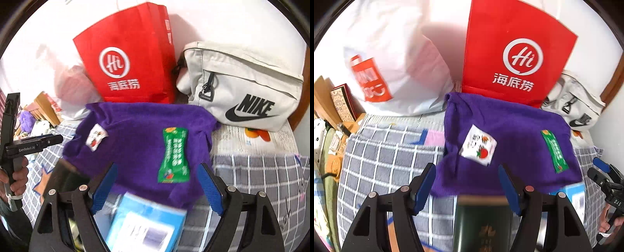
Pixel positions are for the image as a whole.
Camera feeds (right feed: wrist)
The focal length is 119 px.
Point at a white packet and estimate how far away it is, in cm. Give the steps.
Location: (478, 148)
Edges: (465, 139), (493, 152)
Size in the image = √((493 − 465)² + (152 − 139)²) = 31 px
True size ≈ 6.2 cm
Distance = focal length × true size ÷ size in the image = 119 × 6.2 ÷ 31 = 23.8 cm
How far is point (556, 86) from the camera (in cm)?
25.5
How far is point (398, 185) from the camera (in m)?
0.18
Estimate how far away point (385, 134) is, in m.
0.22
